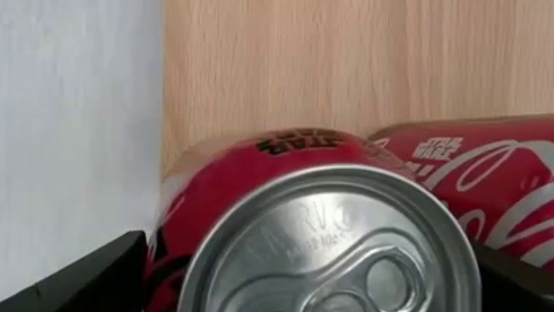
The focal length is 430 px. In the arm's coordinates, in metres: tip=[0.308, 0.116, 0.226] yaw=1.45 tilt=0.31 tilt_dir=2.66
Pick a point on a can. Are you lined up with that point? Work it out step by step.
Can: at (313, 310)
Spot straight below the gripper: (286, 260)
Gap right in the picture ~ -0.002 m
Gap up in the picture ~ -0.001 m
Picture right, in the arm's axes = (cos(yaw), sin(yaw)) = (cos(1.45), sin(1.45)) = (0.121, 0.993)
Picture up, in the arm's axes = (-sin(yaw), cos(yaw)) = (-0.993, 0.121)
Move = gap right * picture right + gap up * picture up = -0.002 * (0.121, 0.993) + (-0.001) * (-0.993, 0.121) = (0.001, -0.002) m
New position = tip + move = (0.308, 0.116) + (0.001, -0.002) = (0.309, 0.114) m
Length of the move = sqrt(0.001**2 + (-0.002)**2) = 0.002 m
Lined up (within 0.02 m)? 0.002 < 0.02, so yes
